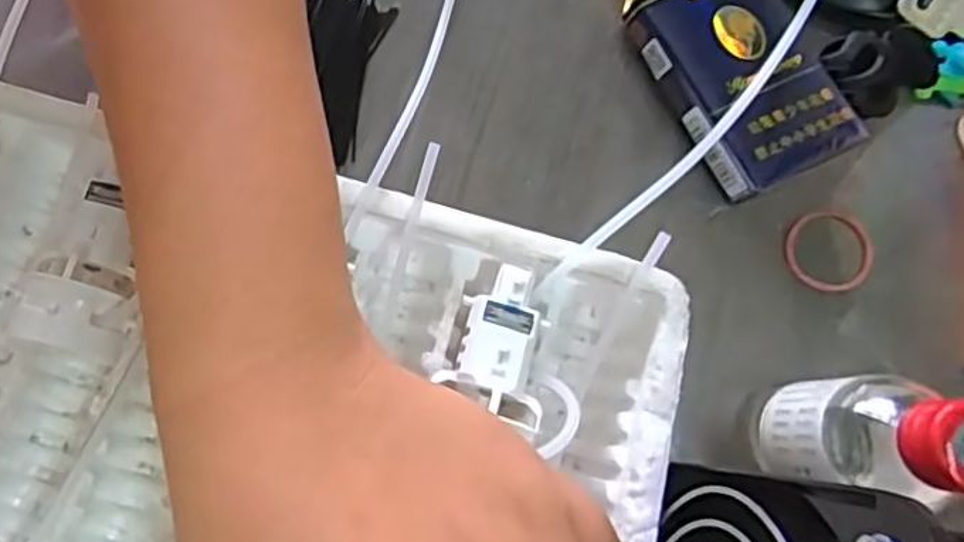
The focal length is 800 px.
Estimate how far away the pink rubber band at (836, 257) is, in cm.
30.4
